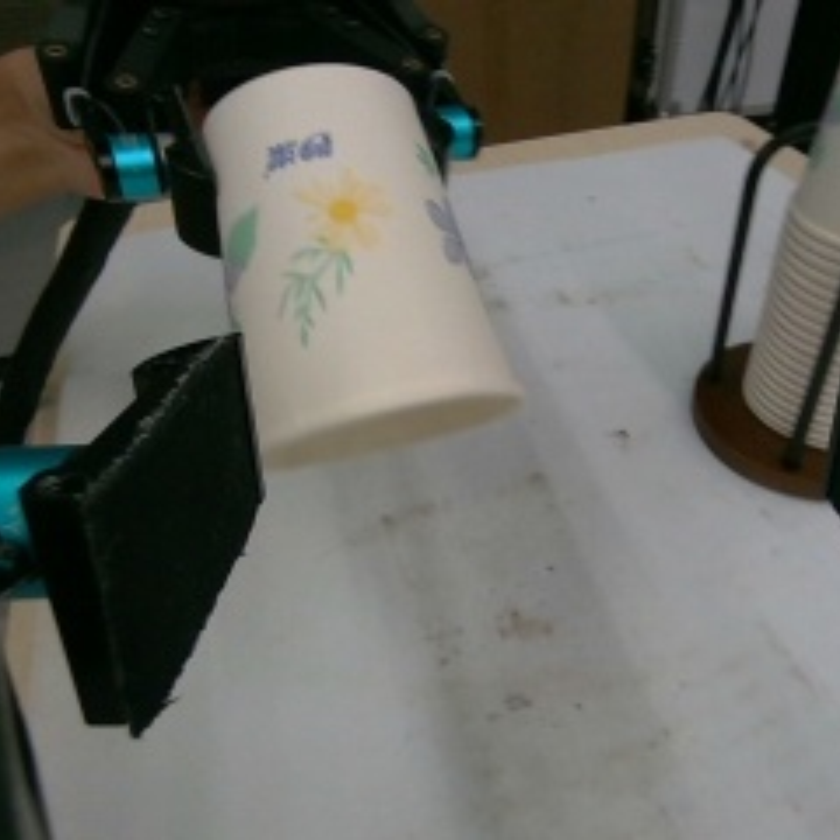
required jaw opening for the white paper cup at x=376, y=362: 5.1 centimetres.
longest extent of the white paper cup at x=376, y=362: 8.5 centimetres.
